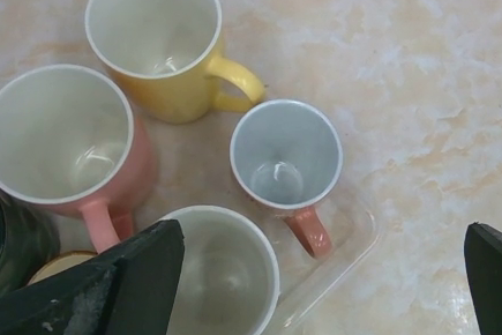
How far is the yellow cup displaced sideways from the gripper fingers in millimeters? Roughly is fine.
117 mm to the left

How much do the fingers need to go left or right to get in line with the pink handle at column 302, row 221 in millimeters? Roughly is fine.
11 mm to the left

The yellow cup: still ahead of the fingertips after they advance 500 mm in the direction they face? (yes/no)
no

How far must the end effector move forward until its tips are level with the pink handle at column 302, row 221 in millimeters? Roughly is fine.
95 mm

